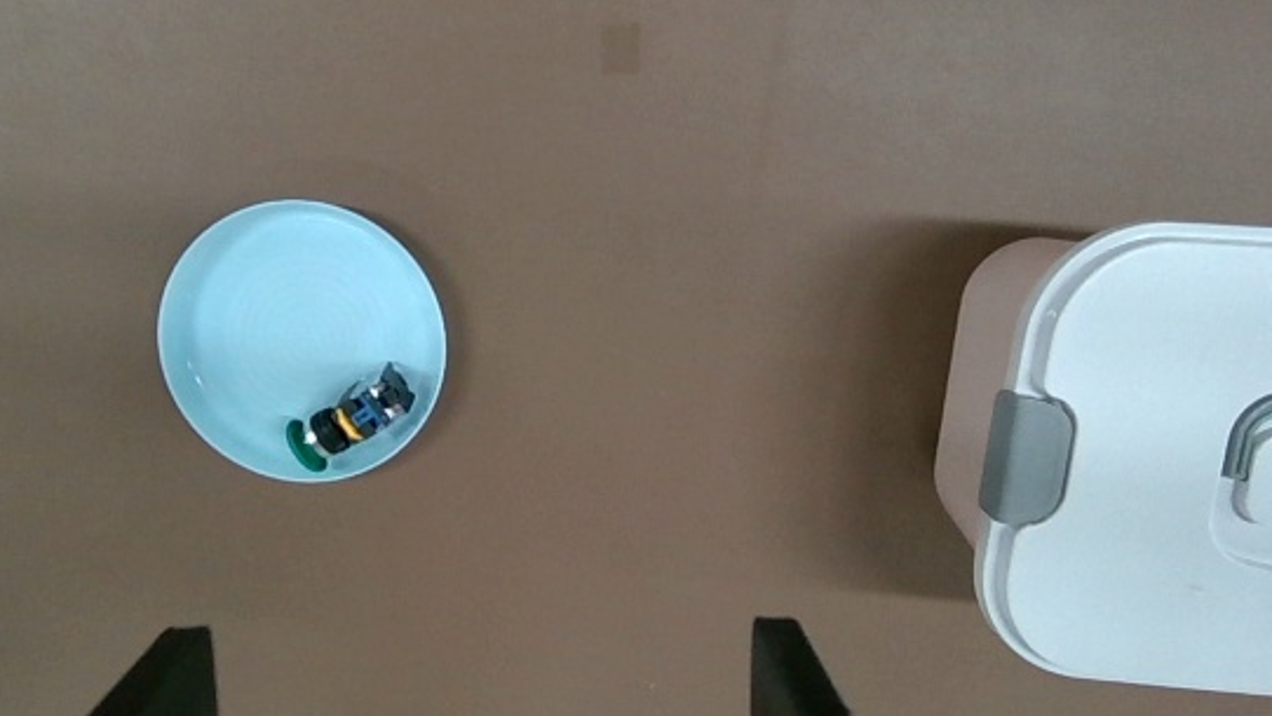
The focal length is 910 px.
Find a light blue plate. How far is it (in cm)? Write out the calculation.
Pixel: (271, 311)
Opposite edges: (158, 341), (447, 341)
Apparent size = 447 - 158 = 289 px
Physical size ≈ 18.6 cm
Distance = focal length · physical size / apparent size = 910 · 18.6 / 289 = 58.6 cm
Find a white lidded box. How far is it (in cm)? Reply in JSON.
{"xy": [1153, 449], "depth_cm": 43.2}
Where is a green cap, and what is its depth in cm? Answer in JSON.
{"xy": [348, 421], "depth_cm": 57.0}
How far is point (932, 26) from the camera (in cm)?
54.7
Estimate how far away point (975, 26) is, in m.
0.55
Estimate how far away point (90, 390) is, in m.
0.61
